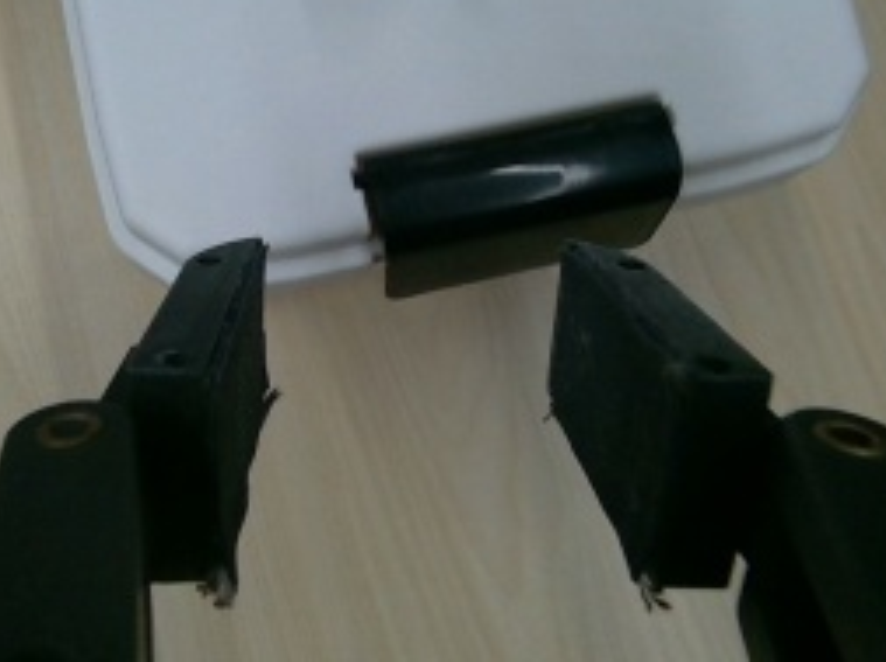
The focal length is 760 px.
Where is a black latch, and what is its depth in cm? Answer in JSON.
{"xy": [516, 194], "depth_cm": 16.3}
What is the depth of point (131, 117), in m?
0.163
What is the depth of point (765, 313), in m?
0.311
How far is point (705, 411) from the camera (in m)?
0.070
